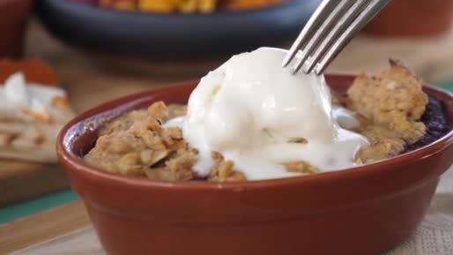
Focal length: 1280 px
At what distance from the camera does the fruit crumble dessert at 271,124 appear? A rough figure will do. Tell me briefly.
Estimated at 17 in.
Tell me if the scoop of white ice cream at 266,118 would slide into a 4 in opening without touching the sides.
Yes
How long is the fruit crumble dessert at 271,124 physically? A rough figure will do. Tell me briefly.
Around 5 in long.
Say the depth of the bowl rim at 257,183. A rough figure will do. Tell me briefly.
Roughly 16 in.
